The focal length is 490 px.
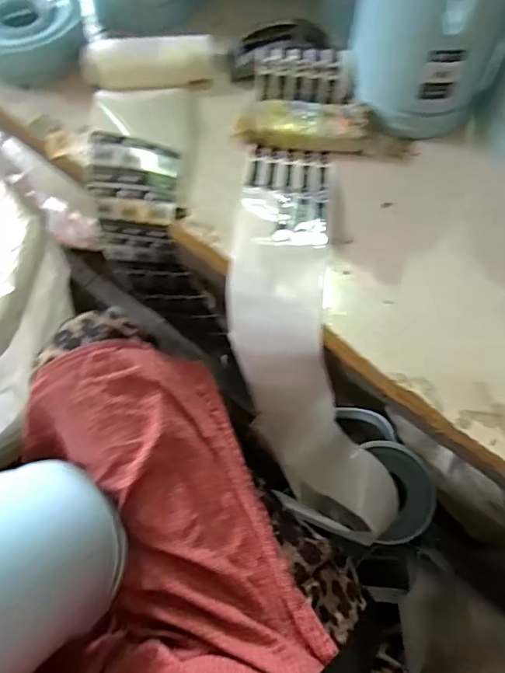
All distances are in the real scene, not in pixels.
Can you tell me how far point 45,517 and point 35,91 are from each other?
50.0 centimetres

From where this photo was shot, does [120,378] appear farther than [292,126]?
No

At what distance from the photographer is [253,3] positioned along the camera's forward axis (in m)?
0.627

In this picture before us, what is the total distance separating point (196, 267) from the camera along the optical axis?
1.823 feet

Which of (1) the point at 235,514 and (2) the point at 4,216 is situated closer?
(1) the point at 235,514

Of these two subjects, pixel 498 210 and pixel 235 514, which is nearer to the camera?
pixel 235 514

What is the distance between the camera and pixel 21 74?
59.5 cm

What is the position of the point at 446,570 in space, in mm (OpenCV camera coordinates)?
(304, 366, 771)

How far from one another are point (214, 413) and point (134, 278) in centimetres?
20.3

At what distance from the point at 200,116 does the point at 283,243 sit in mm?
198

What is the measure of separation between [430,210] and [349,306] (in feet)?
0.492

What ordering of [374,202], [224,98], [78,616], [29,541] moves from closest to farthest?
[29,541]
[78,616]
[374,202]
[224,98]

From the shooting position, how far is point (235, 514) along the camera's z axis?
0.457 metres

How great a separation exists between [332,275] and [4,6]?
1.678 feet

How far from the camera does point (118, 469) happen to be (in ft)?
1.472

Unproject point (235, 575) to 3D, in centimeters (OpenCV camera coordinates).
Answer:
(-1.5, 20.7, 42.6)

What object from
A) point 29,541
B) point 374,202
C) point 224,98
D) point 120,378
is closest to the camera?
point 29,541

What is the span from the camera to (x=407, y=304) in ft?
1.592

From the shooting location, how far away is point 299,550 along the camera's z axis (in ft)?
1.553

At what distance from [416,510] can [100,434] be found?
518 millimetres

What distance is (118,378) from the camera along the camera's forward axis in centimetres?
45.7

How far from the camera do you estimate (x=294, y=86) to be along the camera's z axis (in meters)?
0.560

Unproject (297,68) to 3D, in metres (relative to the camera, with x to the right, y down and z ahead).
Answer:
(0.050, -0.300, 0.552)
